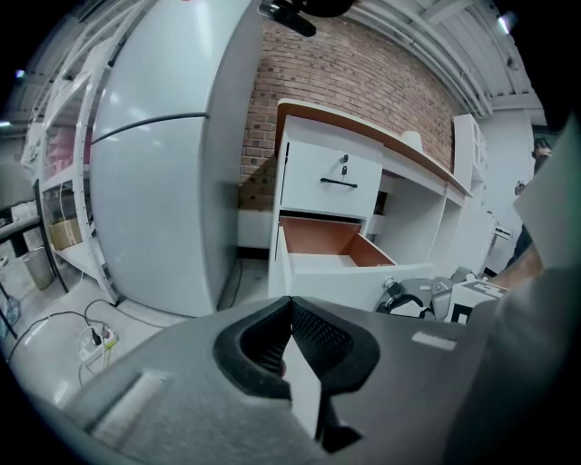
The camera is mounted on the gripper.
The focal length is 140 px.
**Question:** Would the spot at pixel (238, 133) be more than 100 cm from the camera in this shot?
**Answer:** no

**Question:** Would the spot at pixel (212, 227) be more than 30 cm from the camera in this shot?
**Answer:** yes

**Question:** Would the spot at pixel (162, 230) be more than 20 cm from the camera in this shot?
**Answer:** yes

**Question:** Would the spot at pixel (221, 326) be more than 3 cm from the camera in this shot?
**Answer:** yes

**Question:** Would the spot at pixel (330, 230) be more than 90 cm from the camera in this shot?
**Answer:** no

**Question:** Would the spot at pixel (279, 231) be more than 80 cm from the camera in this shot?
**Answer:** no

